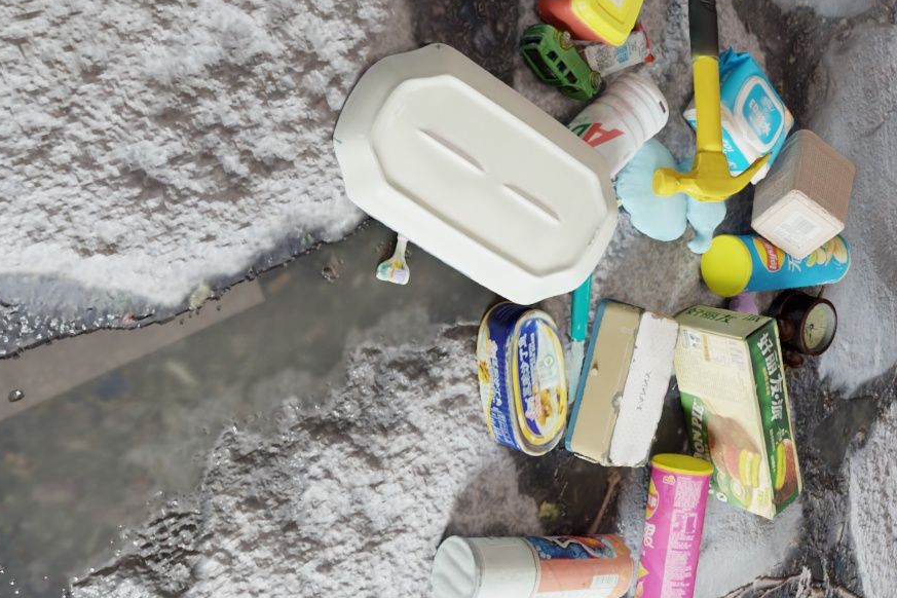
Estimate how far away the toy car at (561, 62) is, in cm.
89.5
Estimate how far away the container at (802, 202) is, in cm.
109.2
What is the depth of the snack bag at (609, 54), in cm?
95.1
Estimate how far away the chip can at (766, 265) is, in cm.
114.3
